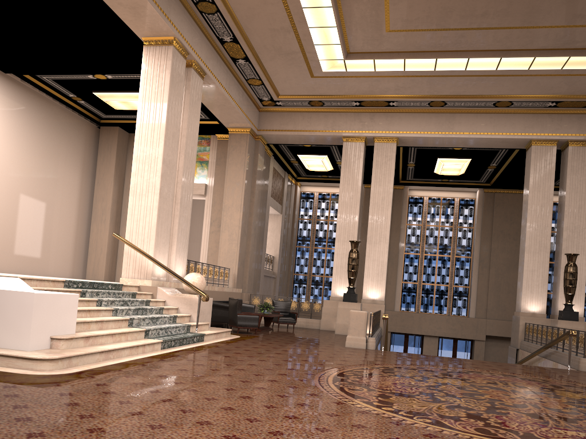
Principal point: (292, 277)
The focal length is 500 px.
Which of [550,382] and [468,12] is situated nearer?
[550,382]

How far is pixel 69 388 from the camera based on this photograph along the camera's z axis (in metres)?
4.65

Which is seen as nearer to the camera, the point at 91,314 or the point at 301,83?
the point at 91,314

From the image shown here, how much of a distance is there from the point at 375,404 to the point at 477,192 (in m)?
19.5

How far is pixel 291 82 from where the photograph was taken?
15.0 metres

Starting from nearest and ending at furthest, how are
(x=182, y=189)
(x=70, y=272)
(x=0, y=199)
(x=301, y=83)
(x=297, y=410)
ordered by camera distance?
(x=297, y=410), (x=182, y=189), (x=0, y=199), (x=301, y=83), (x=70, y=272)

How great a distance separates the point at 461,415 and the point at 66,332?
4734 millimetres

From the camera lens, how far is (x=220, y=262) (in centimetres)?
1646

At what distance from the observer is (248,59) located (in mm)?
13491

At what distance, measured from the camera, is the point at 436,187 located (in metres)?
22.4

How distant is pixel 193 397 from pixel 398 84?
12.5 meters

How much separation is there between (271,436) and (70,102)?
50.8 feet

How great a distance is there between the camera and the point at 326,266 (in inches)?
941

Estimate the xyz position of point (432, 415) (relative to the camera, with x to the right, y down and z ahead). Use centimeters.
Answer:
(134, 132, 483)

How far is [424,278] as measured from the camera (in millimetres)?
22961

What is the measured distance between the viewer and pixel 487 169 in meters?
19.5

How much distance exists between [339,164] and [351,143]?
163 inches

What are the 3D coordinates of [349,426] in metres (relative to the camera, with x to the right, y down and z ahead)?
(0.46, 1.21, 4.10)

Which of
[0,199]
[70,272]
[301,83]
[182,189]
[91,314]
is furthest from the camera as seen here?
[70,272]

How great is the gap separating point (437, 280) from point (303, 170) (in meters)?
7.83

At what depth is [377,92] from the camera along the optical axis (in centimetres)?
1514

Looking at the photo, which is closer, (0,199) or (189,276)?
(189,276)

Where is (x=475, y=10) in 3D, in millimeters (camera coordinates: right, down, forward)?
(3913, -5728, 10791)
